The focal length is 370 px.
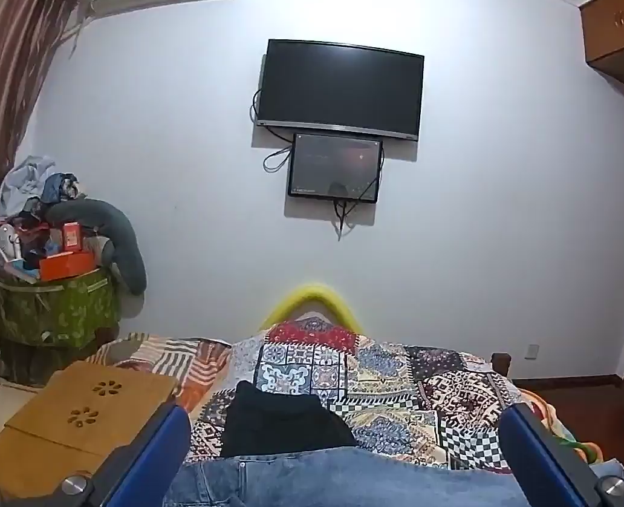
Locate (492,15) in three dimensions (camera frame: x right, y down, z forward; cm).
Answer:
(92.9, -134.9, 156.3)

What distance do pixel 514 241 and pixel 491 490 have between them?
5.226 ft

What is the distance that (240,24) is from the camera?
5.227ft

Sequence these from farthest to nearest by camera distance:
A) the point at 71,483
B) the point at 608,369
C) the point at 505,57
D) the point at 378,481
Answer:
1. the point at 608,369
2. the point at 505,57
3. the point at 378,481
4. the point at 71,483

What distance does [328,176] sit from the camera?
1620 millimetres

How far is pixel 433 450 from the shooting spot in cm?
53.8

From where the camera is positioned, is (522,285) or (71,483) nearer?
(71,483)

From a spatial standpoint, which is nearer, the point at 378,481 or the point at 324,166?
the point at 378,481

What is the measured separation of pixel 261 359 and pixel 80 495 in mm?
869

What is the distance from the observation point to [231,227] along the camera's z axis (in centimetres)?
172.0

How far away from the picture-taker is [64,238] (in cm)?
132.2

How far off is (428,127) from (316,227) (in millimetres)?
721

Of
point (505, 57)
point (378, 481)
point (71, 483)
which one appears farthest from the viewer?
point (505, 57)

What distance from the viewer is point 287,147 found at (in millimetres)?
1676

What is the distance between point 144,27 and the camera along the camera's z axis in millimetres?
1585

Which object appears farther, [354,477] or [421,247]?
[421,247]

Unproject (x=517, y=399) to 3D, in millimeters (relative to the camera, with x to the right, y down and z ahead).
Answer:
(462, 319, 699)

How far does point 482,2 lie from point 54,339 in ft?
8.742

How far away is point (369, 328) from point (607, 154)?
178.0 cm

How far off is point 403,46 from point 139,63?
1.321 metres

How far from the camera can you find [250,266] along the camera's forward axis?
68.70 inches

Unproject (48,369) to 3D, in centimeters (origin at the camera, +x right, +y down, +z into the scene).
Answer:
(-127.5, 49.5, 138.6)

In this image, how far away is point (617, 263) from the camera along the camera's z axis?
5.739 feet
